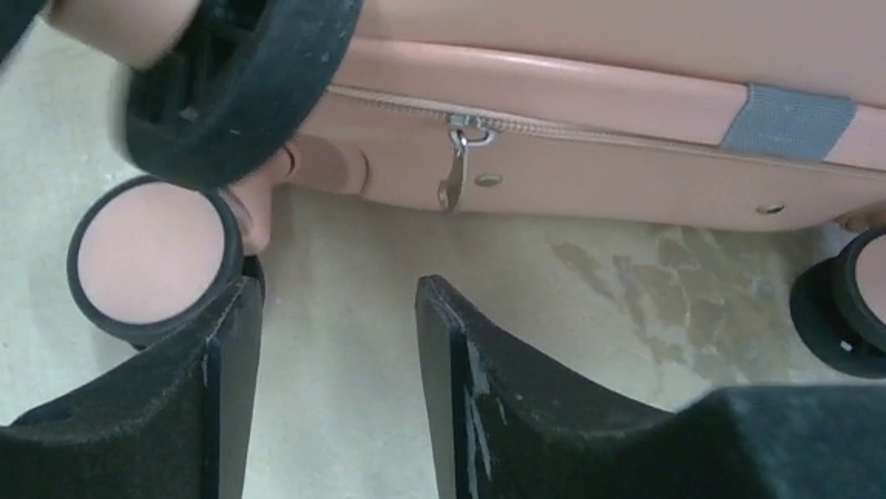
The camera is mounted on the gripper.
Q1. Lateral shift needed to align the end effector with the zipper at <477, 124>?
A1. 35 mm to the right to line up with the zipper at <477, 124>.

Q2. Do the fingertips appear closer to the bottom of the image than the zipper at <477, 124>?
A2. Yes.

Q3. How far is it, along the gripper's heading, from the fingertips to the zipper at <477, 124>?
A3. Roughly 43 mm ahead of the tips.

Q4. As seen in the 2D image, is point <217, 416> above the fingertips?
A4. No.

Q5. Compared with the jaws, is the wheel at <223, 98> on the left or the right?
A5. Left for the wheel at <223, 98>.

